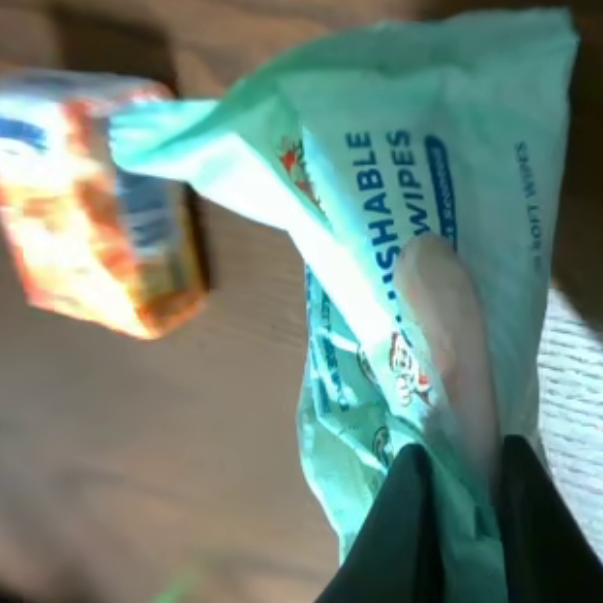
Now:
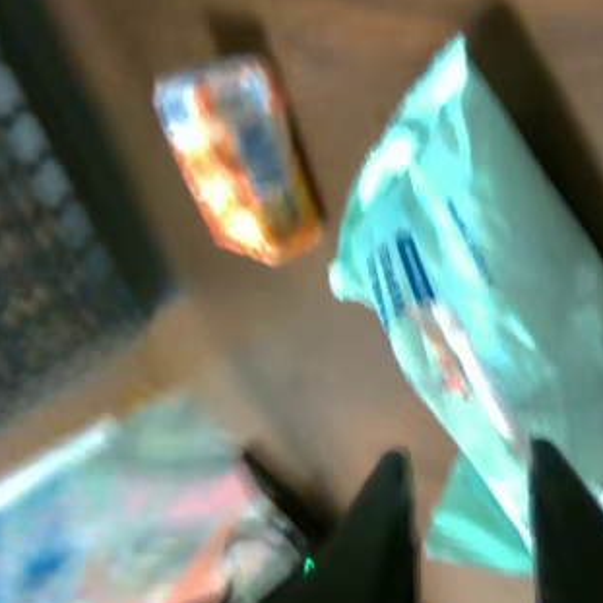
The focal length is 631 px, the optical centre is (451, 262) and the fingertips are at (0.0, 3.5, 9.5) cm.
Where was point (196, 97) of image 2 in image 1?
[66, 119]
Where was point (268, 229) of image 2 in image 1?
[139, 297]
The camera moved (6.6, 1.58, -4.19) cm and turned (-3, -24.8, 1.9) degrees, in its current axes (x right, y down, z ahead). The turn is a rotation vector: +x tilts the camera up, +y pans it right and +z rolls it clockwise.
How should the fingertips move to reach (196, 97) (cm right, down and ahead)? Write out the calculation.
Match in image 1: (66, 119)
Lens distortion: small
With the camera's turn undone = (66, 119) rotated by (3, 24.8, -1.9) degrees = (372, 114)
Parallax in x = 372 - 196 = 176 px
Pixels from centre = 372 - 451 = -79 px
Depth = (focal length * move right - pixels from centre * move ahead) / parallax = (631 * 6.6 - (-79) * (-4.19)) / 176 = (4164.6 - 331.01) / 176 = 3833.59 / 176 = 21.8 cm
Right of the camera = (x - centre x) * depth / focal length = (196 - 451) * 21.8 / 631 = -8.8 cm
Down from the camera = (y - centre y) * depth / focal length = (97 - 262) * 21.8 / 631 = -5.7 cm
From the fingertips = (right, down, depth) - fingertips = (-8.8, -5.7, 21.8) - (0.0, 3.5, 9.5) = (-8.8, -9.2, 12.3) cm
Between the fingers? no
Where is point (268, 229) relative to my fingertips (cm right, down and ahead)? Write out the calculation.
Match in image 1: (139, 297)
Lens distortion: small
With the camera's turn undone = (139, 297) rotated by (3, 24.8, -1.9) degrees = (435, 266)
Parallax in x = 435 - 268 = 167 px
Pixels from centre = 435 - 451 = -16 px
Depth = (focal length * move right - pixels from centre * move ahead) / parallax = (631 * 6.6 - (-16) * (-4.19)) / 167 = (4164.6 - 67.04) / 167 = 4097.56 / 167 = 24.5 cm
Right of the camera = (x - centre x) * depth / focal length = (268 - 451) * 24.5 / 631 = -7.1 cm
Down from the camera = (y - centre y) * depth / focal length = (229 - 262) * 24.5 / 631 = -1.3 cm
From the fingertips = (right, down, depth) - fingertips = (-7.1, -1.3, 24.5) - (0.0, 3.5, 9.5) = (-7.1, -4.8, 15.0) cm
Between the fingers? no
